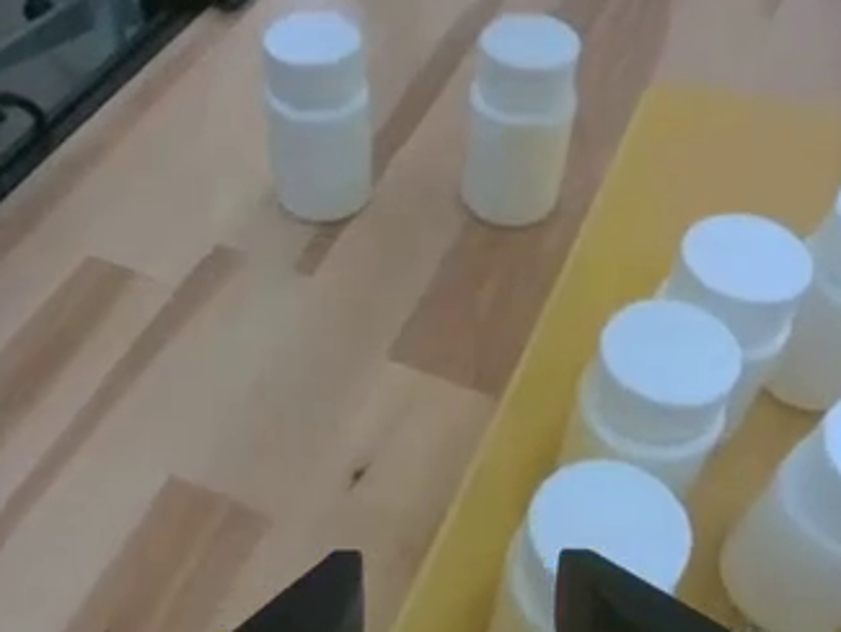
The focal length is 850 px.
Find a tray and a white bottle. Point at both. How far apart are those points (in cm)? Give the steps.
Tray: at (720, 151), depth ≈ 29.6 cm
White bottle: at (524, 99), depth ≈ 29.9 cm
Difference across the image ≈ 7.2 cm
Depth difference = 29.9 − 29.6 = 0.3 cm
Distance = √(difference across the image² + depth difference²) = √(7.2² + 0.3²) = 7.2 cm
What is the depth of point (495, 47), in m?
0.29
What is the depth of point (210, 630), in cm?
24.6
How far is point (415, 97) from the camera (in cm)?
39.5
